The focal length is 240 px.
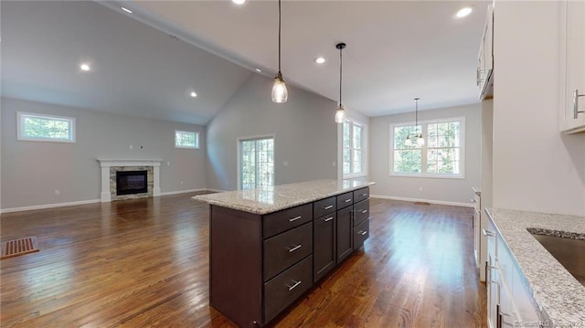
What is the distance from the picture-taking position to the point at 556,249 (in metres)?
1.15

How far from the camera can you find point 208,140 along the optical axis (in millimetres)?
9141

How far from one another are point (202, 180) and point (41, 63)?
5403 millimetres

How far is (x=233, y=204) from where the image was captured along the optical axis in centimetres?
170

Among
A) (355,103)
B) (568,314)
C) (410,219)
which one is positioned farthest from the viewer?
(355,103)

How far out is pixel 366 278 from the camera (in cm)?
246

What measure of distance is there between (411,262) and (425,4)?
2.75 meters

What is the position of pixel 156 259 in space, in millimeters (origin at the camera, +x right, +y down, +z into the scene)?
(-1629, 1152, 2865)

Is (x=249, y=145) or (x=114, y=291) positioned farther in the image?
(x=249, y=145)

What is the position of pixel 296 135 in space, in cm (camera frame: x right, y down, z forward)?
(11, -76, 642)

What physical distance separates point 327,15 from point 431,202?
19.5ft

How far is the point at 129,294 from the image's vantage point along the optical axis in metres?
2.13

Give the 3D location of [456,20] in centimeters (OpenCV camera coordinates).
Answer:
(174, -152, 253)

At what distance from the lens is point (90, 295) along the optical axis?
2.11 metres

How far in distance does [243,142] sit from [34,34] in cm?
505

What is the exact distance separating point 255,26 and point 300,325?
297cm

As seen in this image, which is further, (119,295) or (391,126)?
(391,126)

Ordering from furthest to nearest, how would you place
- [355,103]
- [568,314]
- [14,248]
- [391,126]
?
[391,126], [355,103], [14,248], [568,314]

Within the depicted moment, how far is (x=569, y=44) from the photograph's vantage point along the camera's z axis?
1.23 m

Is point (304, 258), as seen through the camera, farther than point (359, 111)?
No

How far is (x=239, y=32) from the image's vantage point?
9.36 feet

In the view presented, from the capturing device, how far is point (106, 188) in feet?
22.5

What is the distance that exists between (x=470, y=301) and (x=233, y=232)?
6.83 ft
